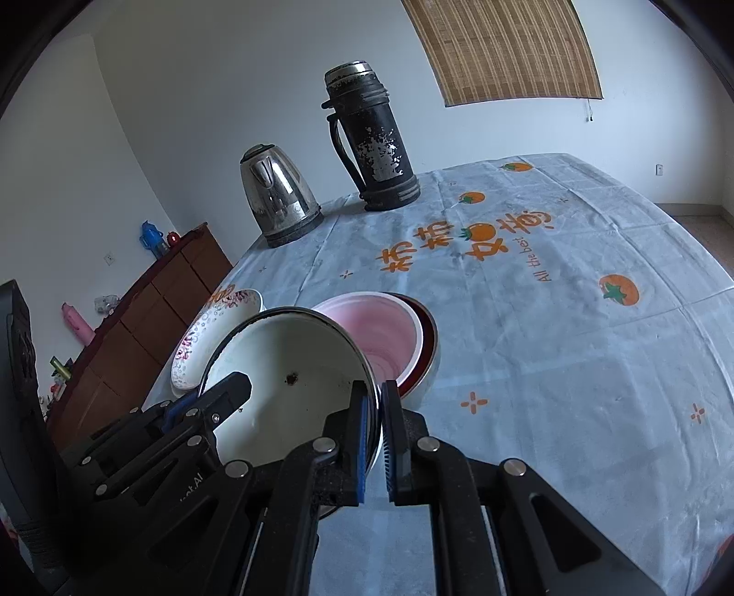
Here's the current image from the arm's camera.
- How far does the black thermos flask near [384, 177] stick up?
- 29.9 centimeters
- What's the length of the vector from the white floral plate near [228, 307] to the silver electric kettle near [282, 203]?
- 31.4 centimeters
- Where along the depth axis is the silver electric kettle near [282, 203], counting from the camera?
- 59.2 centimeters
